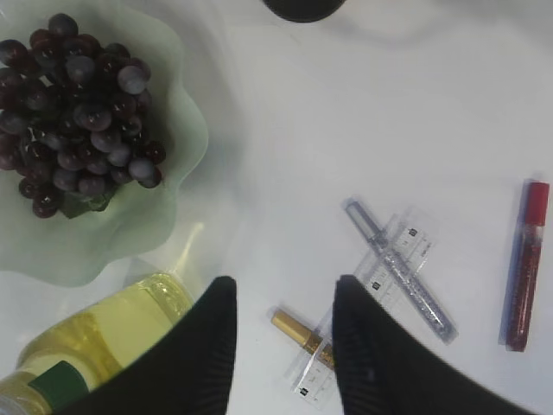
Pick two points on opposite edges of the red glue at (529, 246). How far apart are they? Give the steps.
Actual size ≈ 12.8 cm
Endpoints: (515, 350), (539, 182)
Size in the image = √((539 − 515)² + (350 − 182)²) = 170 px
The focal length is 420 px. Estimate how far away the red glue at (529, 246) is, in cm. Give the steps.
Depth = focal length × actual size ÷ size in the image = 420 × 12.8 ÷ 170 = 31.6 cm
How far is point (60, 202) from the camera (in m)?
0.346
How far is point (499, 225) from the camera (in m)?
0.333
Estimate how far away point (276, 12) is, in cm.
35.0
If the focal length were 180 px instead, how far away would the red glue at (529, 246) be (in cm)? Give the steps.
Depth = focal length × actual size ÷ size in the image = 180 × 12.8 ÷ 170 = 13.6 cm
